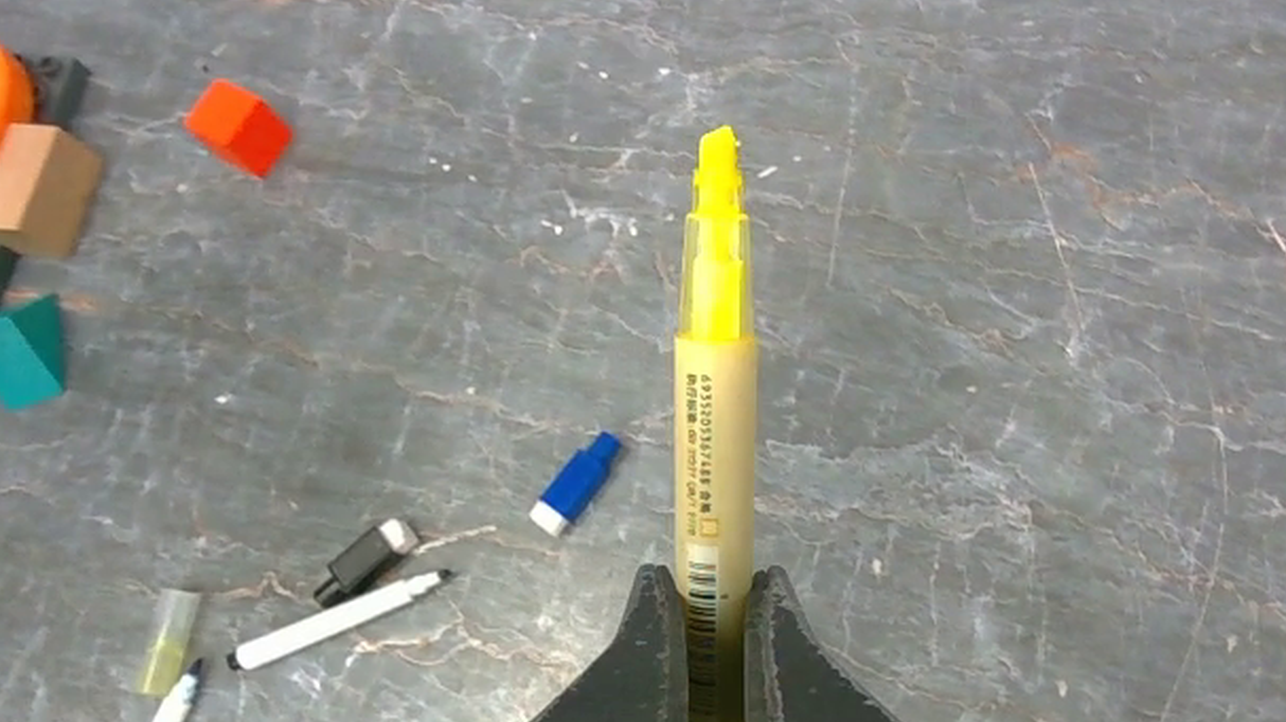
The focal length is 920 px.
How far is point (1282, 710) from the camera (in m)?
0.293
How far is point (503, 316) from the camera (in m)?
0.363
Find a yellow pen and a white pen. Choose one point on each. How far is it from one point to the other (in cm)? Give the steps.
Yellow pen: pixel (715, 341), depth ~ 11.3 cm
White pen: pixel (397, 596), depth ~ 32.9 cm
Gap across the image ~ 13.2 cm
Depth gap = 32.9 - 11.3 = 21.6 cm
Total distance = sqrt(gap across the image**2 + depth gap**2) = sqrt(13.2**2 + 21.6**2) = 25.3 cm
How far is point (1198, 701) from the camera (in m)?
0.296
